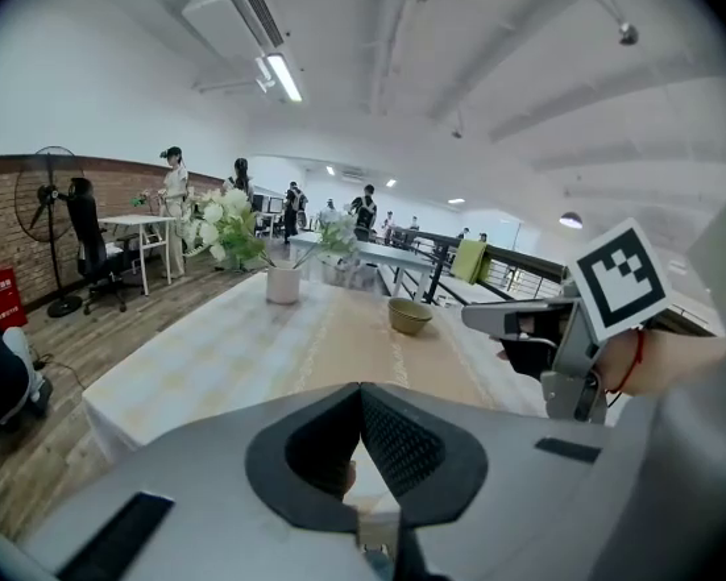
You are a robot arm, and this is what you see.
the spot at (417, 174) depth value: 11.7 feet
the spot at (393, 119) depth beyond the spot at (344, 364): 8.9 feet
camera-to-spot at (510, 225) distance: 12.8 feet
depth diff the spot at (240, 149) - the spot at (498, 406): 8.6 feet
